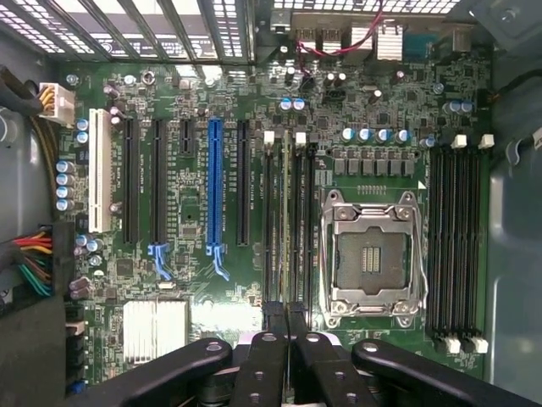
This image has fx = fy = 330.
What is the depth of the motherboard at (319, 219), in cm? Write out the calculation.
True size ~ 30.9 cm
Opposite edges: (76, 224), (486, 216)
Size in the image = sqrt((486 - 76)**2 + (224 - 216)**2) = 410 px
Distance from the camera = focal length * true size / size in the image = 330 * 30.9 / 410 = 24.9 cm
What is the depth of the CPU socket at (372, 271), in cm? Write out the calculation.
True size ~ 8.4 cm
Opposite edges: (372, 203), (372, 315)
Size in the image = 315 - 203 = 112 px
Distance from the camera = focal length * true size / size in the image = 330 * 8.4 / 112 = 24.8 cm
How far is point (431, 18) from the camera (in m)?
0.216
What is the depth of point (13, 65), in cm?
20.9
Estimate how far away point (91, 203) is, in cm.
23.2
